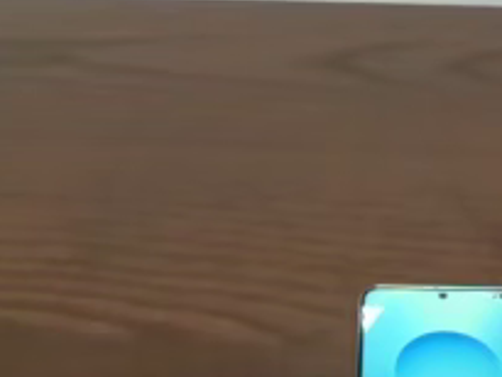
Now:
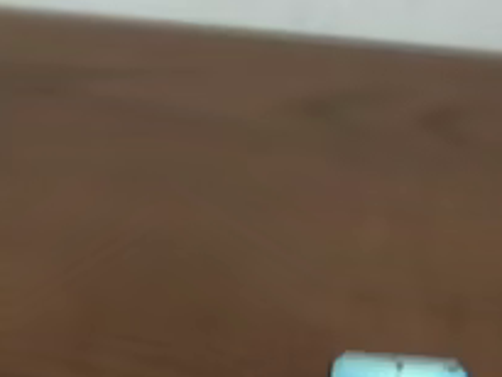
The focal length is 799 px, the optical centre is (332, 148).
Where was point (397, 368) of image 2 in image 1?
[441, 297]
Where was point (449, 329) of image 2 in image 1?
[496, 260]
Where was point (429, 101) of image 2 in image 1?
[454, 53]
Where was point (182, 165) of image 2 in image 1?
[189, 121]
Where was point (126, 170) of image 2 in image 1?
[128, 128]
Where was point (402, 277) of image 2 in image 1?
[439, 213]
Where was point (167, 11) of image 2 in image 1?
out of view
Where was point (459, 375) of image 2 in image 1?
out of view
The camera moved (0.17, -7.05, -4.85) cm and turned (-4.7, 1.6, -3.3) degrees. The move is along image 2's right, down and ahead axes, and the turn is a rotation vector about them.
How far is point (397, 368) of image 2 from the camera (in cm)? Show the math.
In image 1: (441, 297)
Lens distortion: small
Without the rotation = (441, 297) rotated by (4.7, -1.6, 3.3) degrees = (410, 235)
Parallax in y = 235 − 368 = -133 px
Pixels from centre = 235 − 148 = 87 px
Depth = (focal length × move down − pixels from centre × move ahead) ÷ parallax = (799 × (-7.05) − 87 × (-4.85)) ÷ (-133) = (-5632.95 − (-421.95)) ÷ (-133) = -5211 ÷ (-133) = 39.2 cm
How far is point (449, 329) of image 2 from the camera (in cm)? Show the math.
In image 1: (496, 260)
Lens distortion: small
Without the rotation = (496, 260) rotated by (4.7, -1.6, 3.3) degrees = (467, 202)
Parallax in y = 202 − 329 = -127 px
Pixels from centre = 202 − 148 = 54 px
Depth = (focal length × move down − pixels from centre × move ahead) ÷ parallax = (799 × (-7.05) − 54 × (-4.85)) ÷ (-127) = (-5632.95 − (-261.9)) ÷ (-127) = -5371.05 ÷ (-127) = 42.3 cm
